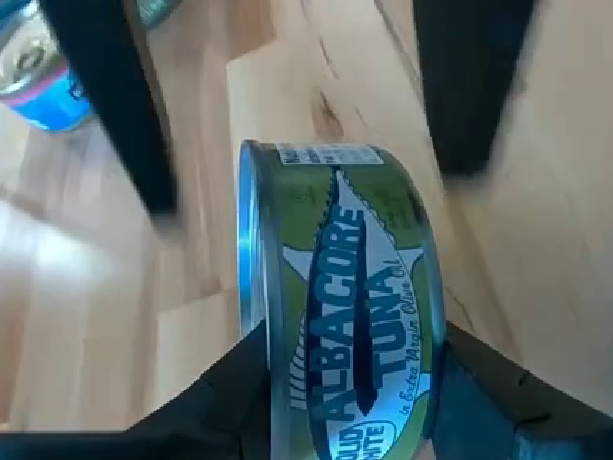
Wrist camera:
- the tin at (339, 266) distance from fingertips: 34 millimetres
